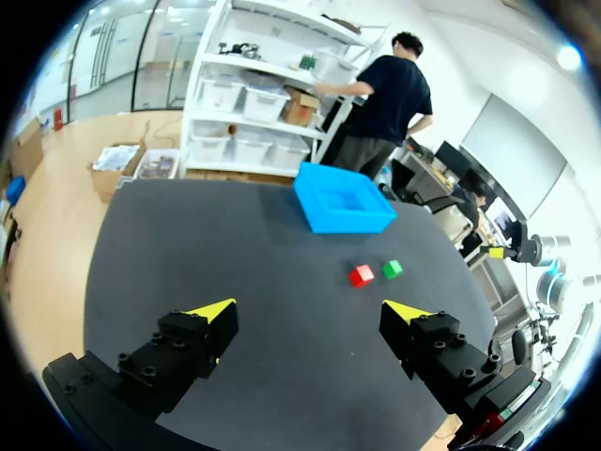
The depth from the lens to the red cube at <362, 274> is 35 centimeters.
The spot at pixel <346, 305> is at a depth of 32 centimeters.
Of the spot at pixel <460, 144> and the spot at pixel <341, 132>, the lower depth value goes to the spot at pixel <341, 132>.
